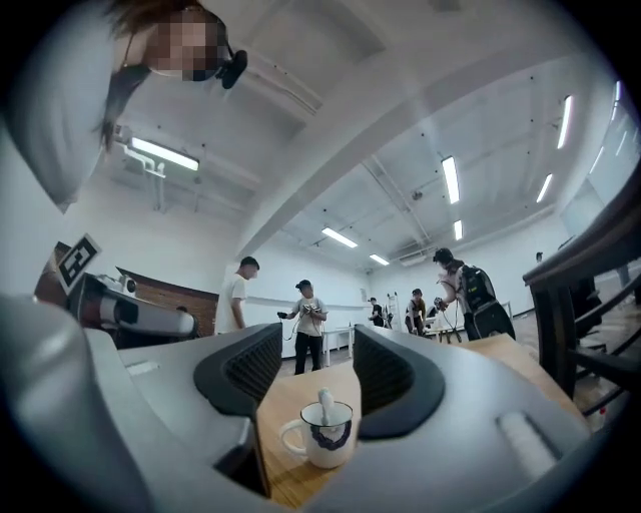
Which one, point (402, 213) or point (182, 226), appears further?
point (402, 213)

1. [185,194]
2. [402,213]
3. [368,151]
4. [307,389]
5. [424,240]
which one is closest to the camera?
[307,389]

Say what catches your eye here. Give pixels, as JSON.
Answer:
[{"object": "toothbrush", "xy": [326, 405]}, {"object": "cup", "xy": [322, 439]}]

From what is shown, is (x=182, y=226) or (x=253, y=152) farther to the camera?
(x=182, y=226)

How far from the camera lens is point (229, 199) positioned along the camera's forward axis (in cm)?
248.1

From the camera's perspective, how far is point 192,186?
204.7 centimetres

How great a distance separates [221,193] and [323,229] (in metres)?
1.988

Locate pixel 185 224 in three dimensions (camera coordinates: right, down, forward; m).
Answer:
(-2.465, -0.530, 2.219)

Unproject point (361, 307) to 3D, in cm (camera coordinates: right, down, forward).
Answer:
(132.3, 171.9, 462.6)

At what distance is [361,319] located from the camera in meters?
4.430

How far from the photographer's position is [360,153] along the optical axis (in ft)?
3.072

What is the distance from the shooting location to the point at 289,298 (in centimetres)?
317.4

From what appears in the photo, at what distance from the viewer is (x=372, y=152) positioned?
0.925m

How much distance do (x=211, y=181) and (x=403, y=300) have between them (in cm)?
562.3

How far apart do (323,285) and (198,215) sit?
10.573 feet

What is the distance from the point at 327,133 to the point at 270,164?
1.303m

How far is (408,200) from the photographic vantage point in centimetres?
295.5

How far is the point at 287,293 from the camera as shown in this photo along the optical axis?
3.180 meters
